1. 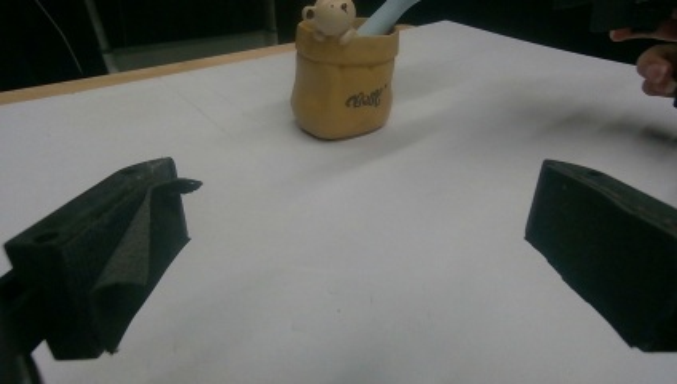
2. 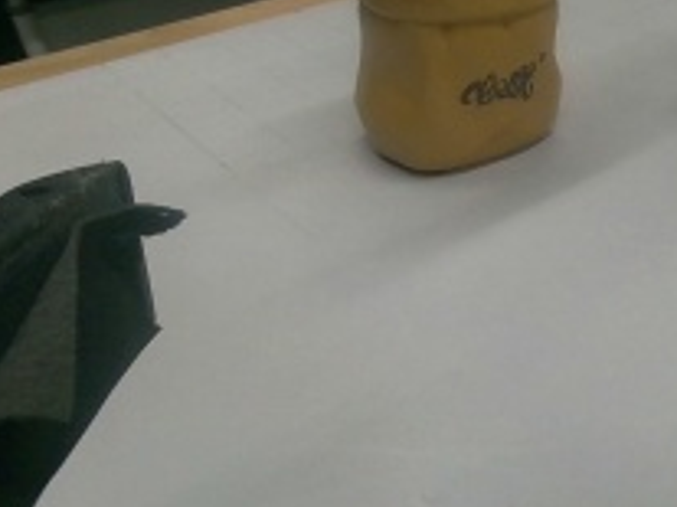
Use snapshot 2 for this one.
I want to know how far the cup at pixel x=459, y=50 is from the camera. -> Somewhere near 373 millimeters.
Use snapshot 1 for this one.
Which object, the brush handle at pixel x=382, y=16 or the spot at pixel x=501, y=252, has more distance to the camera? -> My answer is the brush handle at pixel x=382, y=16.
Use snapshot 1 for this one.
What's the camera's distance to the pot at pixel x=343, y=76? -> The pot at pixel x=343, y=76 sits about 349 millimeters away.
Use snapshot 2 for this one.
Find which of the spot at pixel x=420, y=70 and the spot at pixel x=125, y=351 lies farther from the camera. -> The spot at pixel x=420, y=70 is further.
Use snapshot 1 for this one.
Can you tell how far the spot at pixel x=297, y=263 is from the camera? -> It's roughly 236 millimeters from the lens.
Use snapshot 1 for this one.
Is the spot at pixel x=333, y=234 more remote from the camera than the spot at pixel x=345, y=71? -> No.
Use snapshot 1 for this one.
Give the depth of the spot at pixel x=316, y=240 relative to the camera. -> About 252 millimeters.
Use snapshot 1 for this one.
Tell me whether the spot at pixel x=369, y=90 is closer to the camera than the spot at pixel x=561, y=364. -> No.
